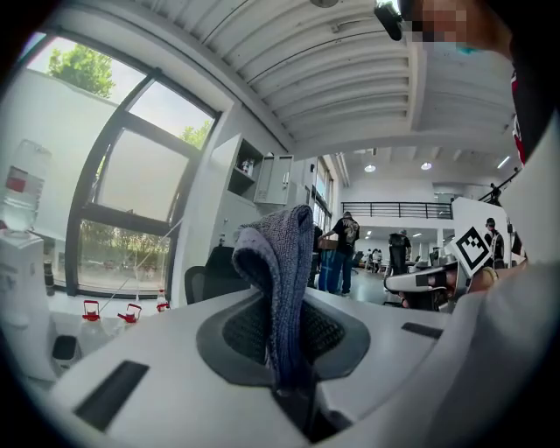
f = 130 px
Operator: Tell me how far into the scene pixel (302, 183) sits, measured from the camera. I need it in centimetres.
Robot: 280.3 cm
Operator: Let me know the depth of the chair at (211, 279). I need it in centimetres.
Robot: 65.6 cm
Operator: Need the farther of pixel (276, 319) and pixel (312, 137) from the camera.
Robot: pixel (312, 137)
